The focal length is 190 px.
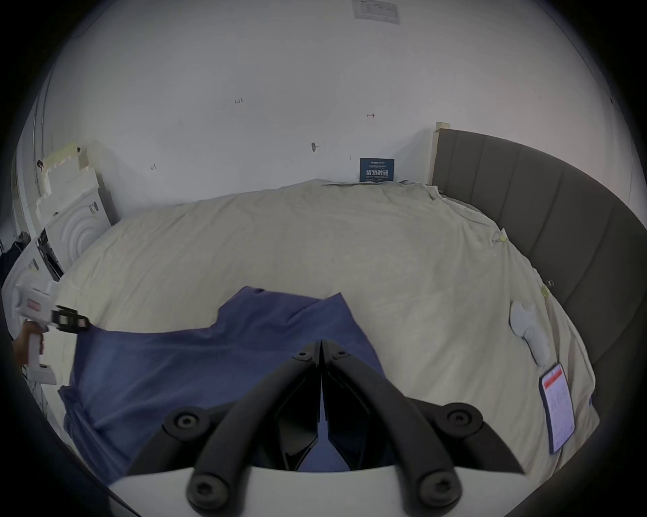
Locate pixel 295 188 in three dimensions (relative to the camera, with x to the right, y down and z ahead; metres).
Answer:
(-0.125, -0.309, 0.803)

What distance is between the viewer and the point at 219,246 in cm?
44.3

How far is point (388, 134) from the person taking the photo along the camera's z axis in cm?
76.0

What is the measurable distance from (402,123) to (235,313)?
3.292ft

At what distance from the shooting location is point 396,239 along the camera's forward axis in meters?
0.420

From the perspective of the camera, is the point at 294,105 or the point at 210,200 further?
the point at 210,200

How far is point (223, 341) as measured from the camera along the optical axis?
0.240m

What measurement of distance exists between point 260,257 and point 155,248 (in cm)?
41.5

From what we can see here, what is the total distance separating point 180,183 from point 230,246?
830mm

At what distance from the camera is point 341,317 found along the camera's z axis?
0.259 meters

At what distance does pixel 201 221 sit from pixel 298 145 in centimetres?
55.0

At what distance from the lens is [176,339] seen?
232 millimetres

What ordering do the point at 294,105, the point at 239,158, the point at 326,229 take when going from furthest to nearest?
1. the point at 239,158
2. the point at 294,105
3. the point at 326,229

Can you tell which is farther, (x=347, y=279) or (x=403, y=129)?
(x=403, y=129)

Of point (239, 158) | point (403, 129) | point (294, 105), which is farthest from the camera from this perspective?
point (239, 158)

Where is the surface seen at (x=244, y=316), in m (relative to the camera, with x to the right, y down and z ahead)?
(-0.120, 0.087, 0.267)

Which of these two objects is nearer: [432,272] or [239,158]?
[432,272]

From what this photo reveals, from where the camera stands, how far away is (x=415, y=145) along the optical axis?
781 mm

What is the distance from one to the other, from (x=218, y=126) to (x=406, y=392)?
1.144m

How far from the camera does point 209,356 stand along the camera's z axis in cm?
22.0

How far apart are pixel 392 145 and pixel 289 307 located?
89.6cm

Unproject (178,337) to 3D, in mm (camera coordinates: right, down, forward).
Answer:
(-234, 126, 234)

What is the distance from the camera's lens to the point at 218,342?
0.783 feet
